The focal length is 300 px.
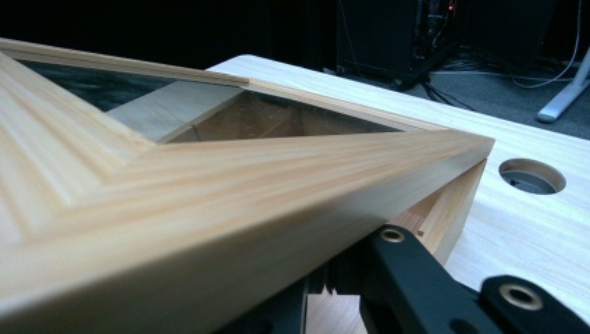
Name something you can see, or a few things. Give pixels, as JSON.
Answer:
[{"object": "lid", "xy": [209, 209]}, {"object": "box wall", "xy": [452, 209]}]

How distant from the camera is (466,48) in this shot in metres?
2.151

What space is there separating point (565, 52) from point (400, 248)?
8.226 ft

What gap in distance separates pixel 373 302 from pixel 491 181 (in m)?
0.262

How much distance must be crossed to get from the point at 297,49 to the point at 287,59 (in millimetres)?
85

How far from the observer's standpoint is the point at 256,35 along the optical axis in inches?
55.96

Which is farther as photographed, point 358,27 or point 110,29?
point 358,27

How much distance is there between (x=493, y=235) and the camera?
0.234 m

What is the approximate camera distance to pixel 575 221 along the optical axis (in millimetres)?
235

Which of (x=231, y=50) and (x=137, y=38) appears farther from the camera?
(x=231, y=50)

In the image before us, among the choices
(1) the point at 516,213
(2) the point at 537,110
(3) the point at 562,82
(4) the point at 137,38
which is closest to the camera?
(1) the point at 516,213

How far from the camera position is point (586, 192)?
256mm

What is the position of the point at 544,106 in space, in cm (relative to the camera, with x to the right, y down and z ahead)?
(126.6, -31.0, 151.0)

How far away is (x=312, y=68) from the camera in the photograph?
166.0cm

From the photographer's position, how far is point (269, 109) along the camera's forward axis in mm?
303

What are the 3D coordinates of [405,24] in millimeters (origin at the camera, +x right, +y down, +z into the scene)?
(564, -723, 1513)

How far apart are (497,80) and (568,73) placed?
1.261ft

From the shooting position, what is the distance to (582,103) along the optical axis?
148.6 cm
